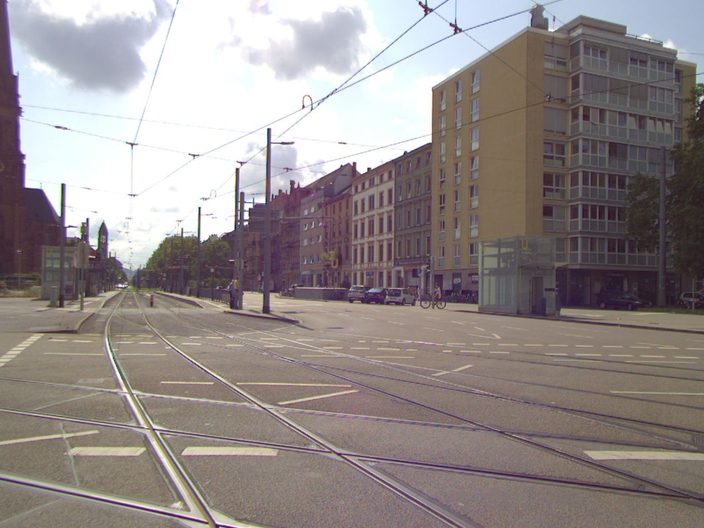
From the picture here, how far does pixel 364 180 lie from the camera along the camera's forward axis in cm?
7837

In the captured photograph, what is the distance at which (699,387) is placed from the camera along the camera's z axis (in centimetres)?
831

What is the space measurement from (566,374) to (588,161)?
4328 centimetres

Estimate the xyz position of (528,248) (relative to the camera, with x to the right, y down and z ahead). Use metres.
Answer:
(9.84, -0.80, 30.96)

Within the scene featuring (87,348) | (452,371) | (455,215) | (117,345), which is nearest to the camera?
(452,371)

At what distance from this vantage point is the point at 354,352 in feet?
38.5

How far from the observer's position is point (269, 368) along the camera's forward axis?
31.3 ft

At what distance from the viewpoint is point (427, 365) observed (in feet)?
33.4

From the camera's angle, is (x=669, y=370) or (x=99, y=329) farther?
(x=99, y=329)

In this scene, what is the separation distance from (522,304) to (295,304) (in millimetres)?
14551

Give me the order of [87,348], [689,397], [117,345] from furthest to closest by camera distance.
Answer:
[117,345], [87,348], [689,397]

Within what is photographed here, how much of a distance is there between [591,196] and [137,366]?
152 feet

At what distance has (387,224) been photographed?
235 feet

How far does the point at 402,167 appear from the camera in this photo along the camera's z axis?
67.8m

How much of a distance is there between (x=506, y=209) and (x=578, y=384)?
42.3m

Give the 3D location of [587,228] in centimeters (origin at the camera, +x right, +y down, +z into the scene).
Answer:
(2027, -289, 4797)

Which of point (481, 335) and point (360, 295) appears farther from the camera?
point (360, 295)

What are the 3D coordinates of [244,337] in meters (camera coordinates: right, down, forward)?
(-2.97, 1.95, 15.01)

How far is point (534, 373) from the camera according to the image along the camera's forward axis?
951 cm

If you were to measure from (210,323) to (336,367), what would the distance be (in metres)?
11.6

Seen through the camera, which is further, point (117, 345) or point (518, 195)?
point (518, 195)

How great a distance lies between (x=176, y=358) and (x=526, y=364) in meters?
6.73

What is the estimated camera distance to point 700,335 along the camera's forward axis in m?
17.6
